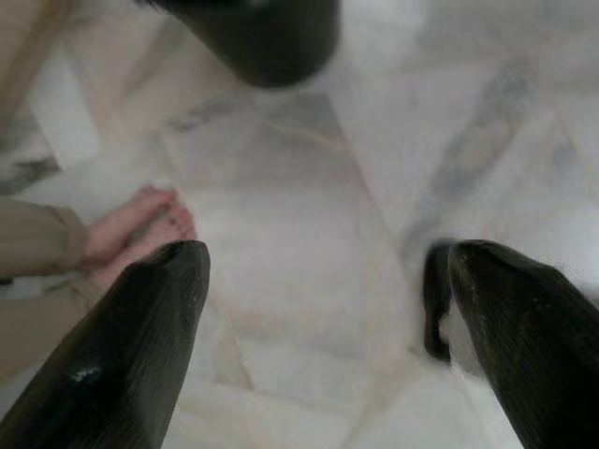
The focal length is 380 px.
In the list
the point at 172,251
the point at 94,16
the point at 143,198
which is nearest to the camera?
the point at 172,251

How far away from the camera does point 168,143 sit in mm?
780

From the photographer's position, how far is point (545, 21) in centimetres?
62.6

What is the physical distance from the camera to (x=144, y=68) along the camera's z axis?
2.663ft

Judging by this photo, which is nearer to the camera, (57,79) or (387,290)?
(387,290)

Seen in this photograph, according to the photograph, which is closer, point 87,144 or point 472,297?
point 472,297

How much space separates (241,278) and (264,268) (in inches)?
1.83

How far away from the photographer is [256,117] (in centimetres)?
73.2

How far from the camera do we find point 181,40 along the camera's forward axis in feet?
2.644

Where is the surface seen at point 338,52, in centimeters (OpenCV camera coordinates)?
(6.8, -31.3, 69.6)

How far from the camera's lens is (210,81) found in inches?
30.83

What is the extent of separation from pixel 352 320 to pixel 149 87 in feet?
2.072

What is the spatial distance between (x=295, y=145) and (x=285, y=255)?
0.664 ft

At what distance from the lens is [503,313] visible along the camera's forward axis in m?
0.076

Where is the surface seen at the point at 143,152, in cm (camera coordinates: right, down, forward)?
(-32.7, -14.7, 79.0)

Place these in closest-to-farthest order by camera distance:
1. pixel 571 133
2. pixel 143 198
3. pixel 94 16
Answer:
pixel 571 133
pixel 143 198
pixel 94 16

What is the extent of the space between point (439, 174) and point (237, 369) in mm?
499

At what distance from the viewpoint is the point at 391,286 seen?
646 mm

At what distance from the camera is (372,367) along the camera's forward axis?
646 millimetres

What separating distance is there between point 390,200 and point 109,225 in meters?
0.512

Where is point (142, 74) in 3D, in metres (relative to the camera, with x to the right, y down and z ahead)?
(-0.339, -0.319, 0.811)

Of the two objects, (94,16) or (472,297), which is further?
(94,16)

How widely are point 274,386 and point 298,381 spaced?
0.148 ft
